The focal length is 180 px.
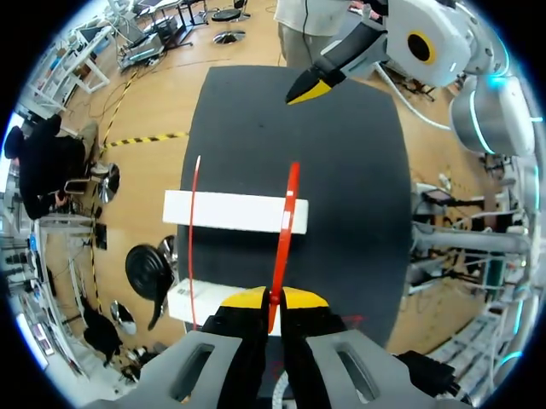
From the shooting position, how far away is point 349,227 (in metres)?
0.450

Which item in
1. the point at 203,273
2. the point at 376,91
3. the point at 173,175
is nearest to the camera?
the point at 203,273

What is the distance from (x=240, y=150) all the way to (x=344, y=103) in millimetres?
362

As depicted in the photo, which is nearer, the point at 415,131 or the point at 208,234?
the point at 208,234

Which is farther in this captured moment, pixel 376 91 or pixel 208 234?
pixel 376 91

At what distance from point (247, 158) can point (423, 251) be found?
1432mm

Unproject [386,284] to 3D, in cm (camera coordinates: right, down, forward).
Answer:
(34.1, 22.8, 45.3)

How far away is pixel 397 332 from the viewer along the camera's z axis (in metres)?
1.276

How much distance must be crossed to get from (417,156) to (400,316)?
165.2 cm

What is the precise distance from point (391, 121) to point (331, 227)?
1.478 feet

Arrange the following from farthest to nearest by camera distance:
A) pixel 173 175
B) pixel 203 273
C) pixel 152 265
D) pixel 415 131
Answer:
pixel 415 131 > pixel 173 175 > pixel 152 265 > pixel 203 273

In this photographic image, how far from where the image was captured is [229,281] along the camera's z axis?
1.358 feet

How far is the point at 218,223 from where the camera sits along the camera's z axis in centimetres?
31.3

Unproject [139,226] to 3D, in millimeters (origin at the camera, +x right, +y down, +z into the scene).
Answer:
(-1080, 122, 1117)

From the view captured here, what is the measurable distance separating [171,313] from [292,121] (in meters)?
0.561

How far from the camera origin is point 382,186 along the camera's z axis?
1.532 feet

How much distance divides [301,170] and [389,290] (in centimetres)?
46.0

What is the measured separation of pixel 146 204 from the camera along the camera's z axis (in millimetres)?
1131

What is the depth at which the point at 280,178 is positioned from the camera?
0.440 meters

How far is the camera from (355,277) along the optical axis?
445mm

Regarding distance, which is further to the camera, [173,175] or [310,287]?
[173,175]

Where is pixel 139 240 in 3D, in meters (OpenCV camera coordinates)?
(-1.085, 0.237, 1.111)

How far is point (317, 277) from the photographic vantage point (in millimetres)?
436
